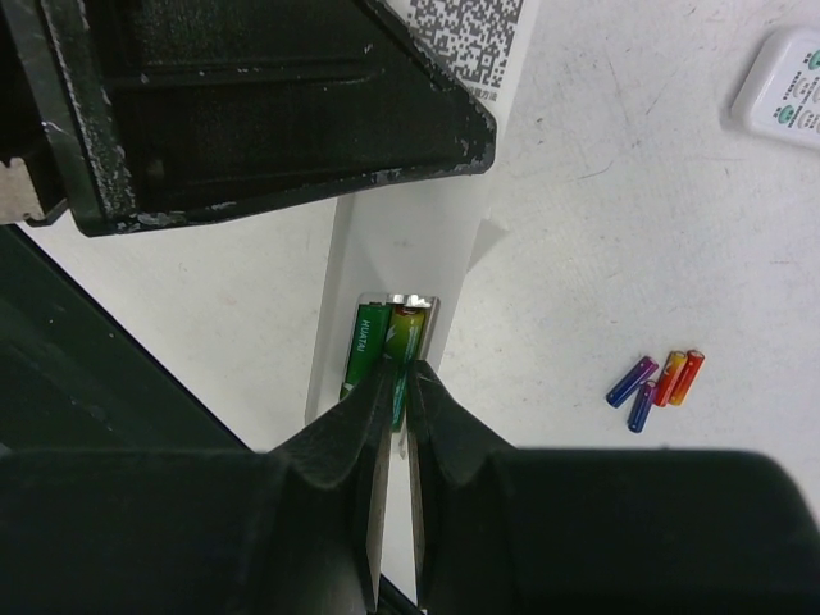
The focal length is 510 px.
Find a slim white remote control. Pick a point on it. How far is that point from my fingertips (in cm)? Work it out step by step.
Where the fingertips would meet: at (397, 369), depth ≈ 14.9 cm
Slim white remote control: at (775, 105), depth ≈ 24.8 cm
Forward = object depth - fingertip depth = 24.8 - 14.9 = 9.9 cm
Right of the fingertips ≈ 18.6 cm
Down from the fingertips ≈ -11.8 cm
Distance = sqrt(forward^2 + right^2 + down^2) = sqrt(9.9^2 + 18.6^2 + (-11.8)^2) = 24.1 cm
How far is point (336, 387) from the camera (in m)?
0.149
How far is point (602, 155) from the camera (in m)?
0.276
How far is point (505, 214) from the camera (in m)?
0.290
